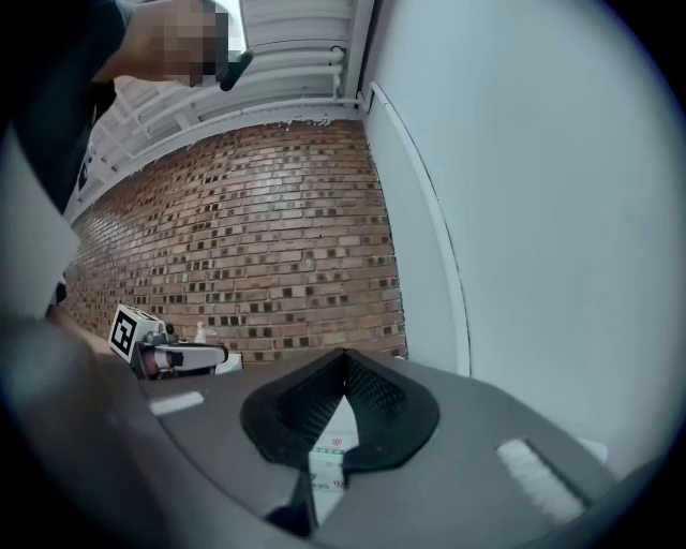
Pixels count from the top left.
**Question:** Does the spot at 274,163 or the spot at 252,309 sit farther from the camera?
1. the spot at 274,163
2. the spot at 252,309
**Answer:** 1

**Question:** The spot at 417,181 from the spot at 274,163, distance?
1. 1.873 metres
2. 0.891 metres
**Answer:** 2

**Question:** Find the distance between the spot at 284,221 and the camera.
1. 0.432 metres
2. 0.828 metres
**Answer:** 2

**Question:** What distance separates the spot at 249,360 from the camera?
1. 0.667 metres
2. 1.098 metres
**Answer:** 1

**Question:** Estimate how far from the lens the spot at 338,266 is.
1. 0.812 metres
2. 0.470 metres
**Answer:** 1

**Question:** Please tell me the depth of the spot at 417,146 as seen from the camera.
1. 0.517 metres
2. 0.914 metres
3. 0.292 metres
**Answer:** 1

